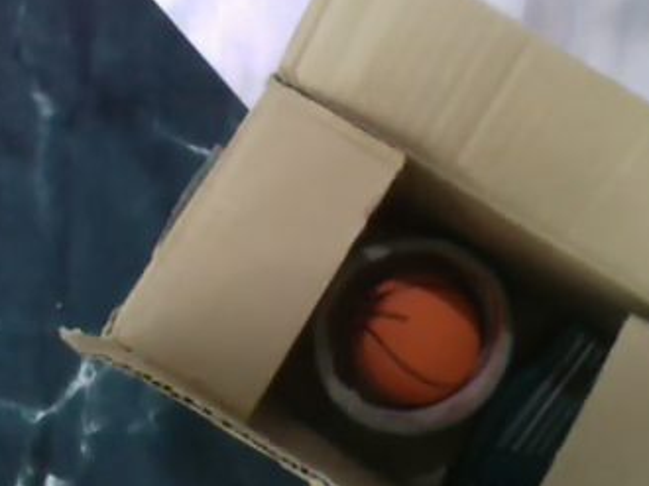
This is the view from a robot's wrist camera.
The orange ball width, in inches? Format: JSON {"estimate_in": 2.2}
Which one's nearer, the carton or the orange ball? Format: JSON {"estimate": "carton"}
